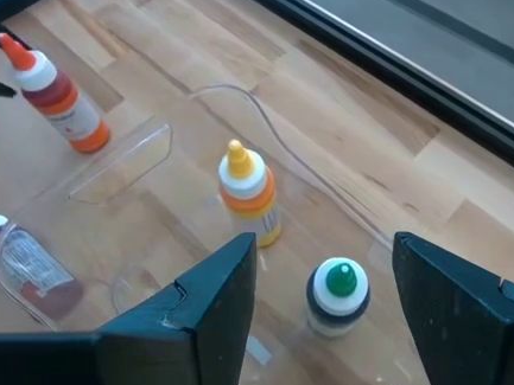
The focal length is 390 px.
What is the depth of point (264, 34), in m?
0.41
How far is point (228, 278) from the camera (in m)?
0.08
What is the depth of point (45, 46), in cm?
41.6
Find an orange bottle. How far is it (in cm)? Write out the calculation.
Pixel: (51, 92)
Edge pixels: (34, 106), (67, 75)
Apparent span = √((67 - 34)² + (106 - 75)²) = 45 px
Actual span ≈ 3.3 cm
Distance from the camera = focal length × actual span / apparent span = 390 × 3.3 / 45 = 28.6 cm
